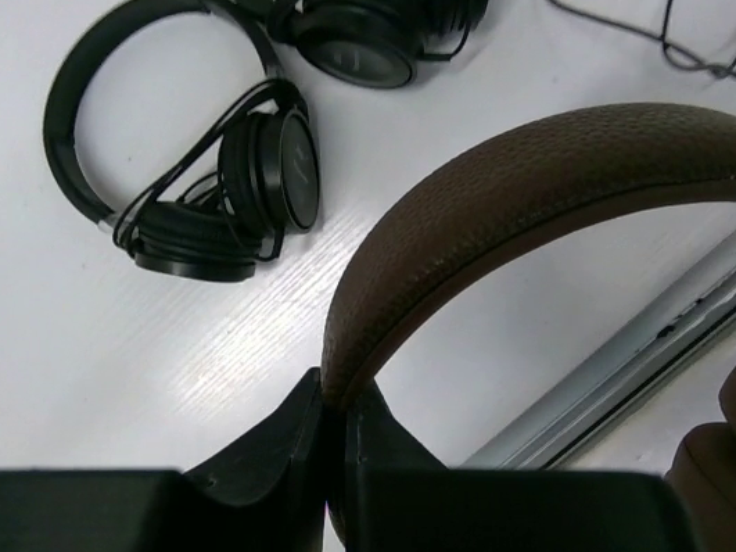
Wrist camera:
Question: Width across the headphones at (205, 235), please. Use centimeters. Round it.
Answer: 14

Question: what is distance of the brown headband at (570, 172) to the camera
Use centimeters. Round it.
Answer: 9

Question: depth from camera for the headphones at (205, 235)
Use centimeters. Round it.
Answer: 28

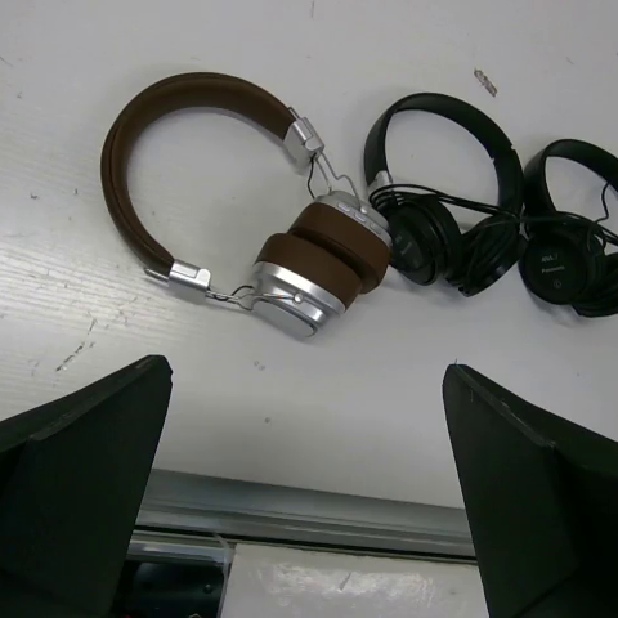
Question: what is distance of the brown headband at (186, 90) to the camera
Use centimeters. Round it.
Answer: 35

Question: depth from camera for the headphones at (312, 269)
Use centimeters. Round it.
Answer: 32

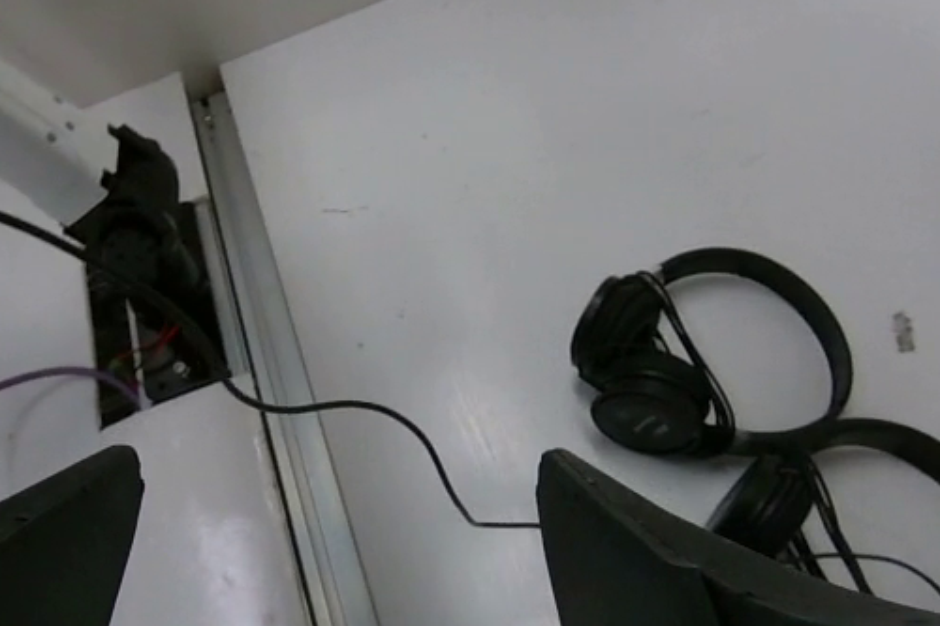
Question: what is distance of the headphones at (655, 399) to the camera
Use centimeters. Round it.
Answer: 43

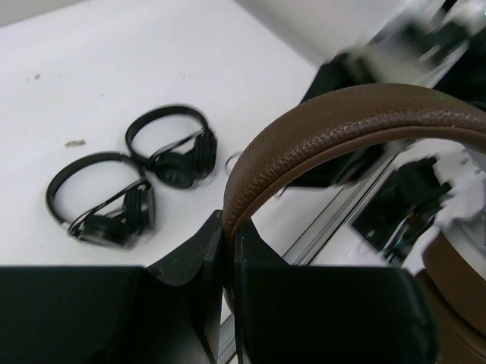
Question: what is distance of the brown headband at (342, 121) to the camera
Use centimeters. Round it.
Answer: 9

